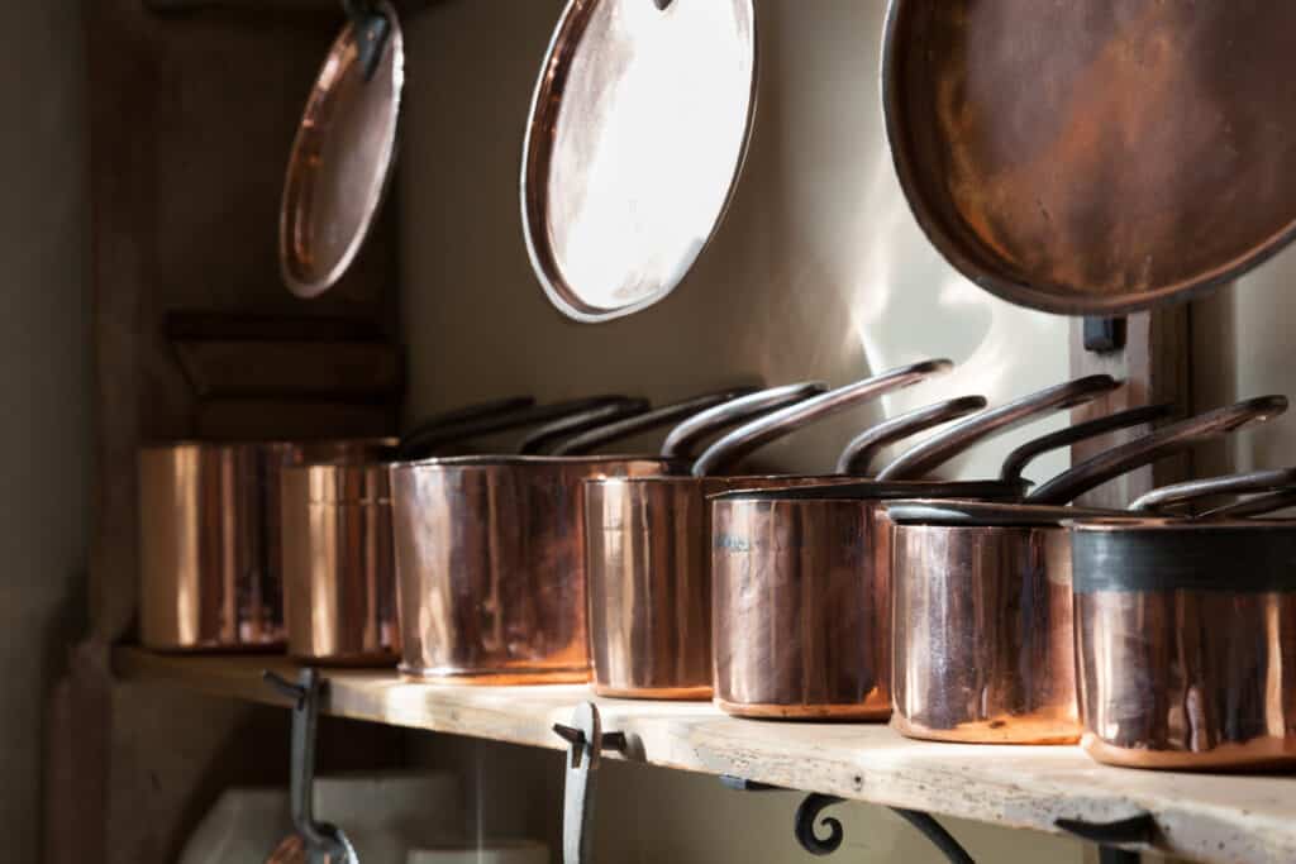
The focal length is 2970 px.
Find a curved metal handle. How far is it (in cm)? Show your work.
Position in the image: (810, 413)
Endpoints: (694, 464), (948, 361)
Apparent span = √((948 − 694)² + (464 − 361)²) = 274 px
Physical span ≈ 18.9 cm
Distance from the camera = focal length × physical span / apparent span = 2970 × 18.9 / 274 = 204.9 cm
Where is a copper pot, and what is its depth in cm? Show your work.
Position in the image: (832, 578)
Endpoints: (715, 698), (1092, 376)
Apparent span = √((1092 − 715)² + (698 − 376)²) = 496 px
Physical span ≈ 31.8 cm
Distance from the camera = focal length × physical span / apparent span = 2970 × 31.8 / 496 = 190.4 cm
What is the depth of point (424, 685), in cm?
223.1
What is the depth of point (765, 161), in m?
2.332
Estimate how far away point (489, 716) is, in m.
2.114
